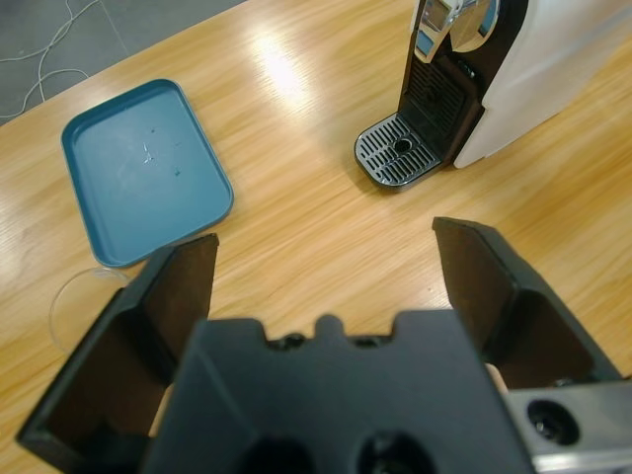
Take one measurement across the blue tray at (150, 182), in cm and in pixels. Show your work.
Actual size ≈ 17.0 cm
Opposite edges: (78, 202), (207, 139)
Size in pixels = sqrt((207 - 78)^2 + (202 - 139)^2) = 144 px
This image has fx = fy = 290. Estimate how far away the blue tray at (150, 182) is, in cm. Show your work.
Distance from the camera = focal length * actual size / size in pixels = 290 * 17.0 / 144 = 34.2 cm
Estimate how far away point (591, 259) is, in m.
0.306
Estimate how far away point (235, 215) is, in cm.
34.1
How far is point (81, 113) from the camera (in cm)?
38.1
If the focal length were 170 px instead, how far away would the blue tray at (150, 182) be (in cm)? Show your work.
Distance from the camera = focal length * actual size / size in pixels = 170 * 17.0 / 144 = 20.1 cm
